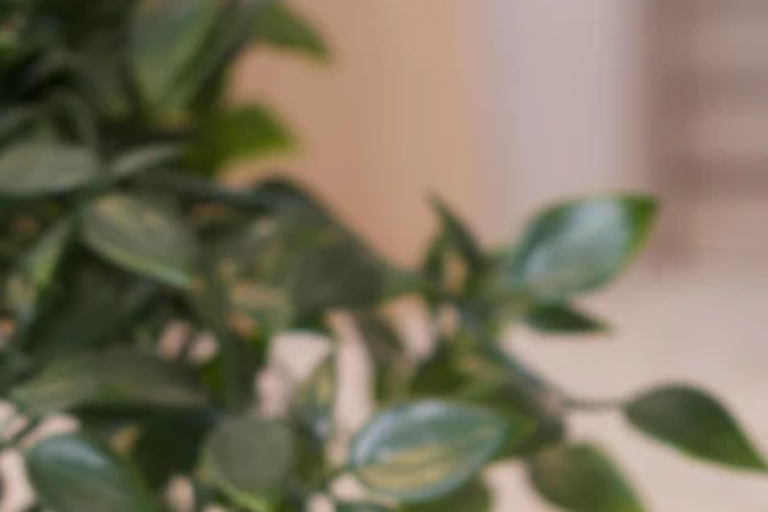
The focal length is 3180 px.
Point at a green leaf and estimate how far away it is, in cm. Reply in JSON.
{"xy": [108, 385], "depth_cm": 49.4}
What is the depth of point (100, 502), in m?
0.478
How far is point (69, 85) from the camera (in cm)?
61.1
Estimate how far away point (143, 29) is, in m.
0.597
